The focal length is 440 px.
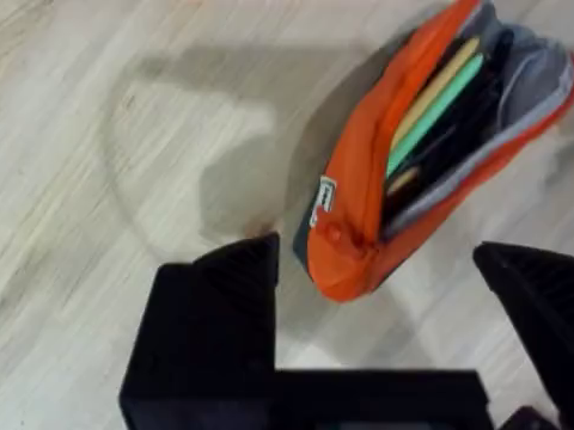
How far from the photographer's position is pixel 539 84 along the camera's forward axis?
274mm

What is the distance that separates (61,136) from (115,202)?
0.207 feet

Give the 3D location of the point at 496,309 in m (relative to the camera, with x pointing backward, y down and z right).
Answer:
(-0.385, 0.083, 0.184)

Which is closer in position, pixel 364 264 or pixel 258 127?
pixel 364 264

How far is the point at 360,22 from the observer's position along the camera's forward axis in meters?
0.335

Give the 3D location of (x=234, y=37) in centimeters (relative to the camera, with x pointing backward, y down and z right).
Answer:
(-32.9, -13.4, -3.9)

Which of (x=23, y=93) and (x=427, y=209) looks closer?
(x=427, y=209)

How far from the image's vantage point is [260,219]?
35.4 centimetres

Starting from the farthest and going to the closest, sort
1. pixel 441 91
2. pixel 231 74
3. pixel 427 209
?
pixel 231 74, pixel 441 91, pixel 427 209

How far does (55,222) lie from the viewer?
0.342 metres

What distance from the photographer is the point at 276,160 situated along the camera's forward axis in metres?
0.347

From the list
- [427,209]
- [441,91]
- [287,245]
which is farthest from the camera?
[287,245]

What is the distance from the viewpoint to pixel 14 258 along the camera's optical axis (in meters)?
0.345

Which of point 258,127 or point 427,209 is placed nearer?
point 427,209

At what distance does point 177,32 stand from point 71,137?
114mm

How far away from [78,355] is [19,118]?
0.196 m

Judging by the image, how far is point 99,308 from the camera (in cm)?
35.7

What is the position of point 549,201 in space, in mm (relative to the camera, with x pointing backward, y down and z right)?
(-372, -12, 221)

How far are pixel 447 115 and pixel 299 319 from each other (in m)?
0.200

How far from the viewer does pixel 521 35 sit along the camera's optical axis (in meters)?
0.301

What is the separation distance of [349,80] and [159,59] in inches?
5.74

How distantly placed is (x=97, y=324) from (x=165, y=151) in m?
0.156

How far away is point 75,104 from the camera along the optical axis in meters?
0.329
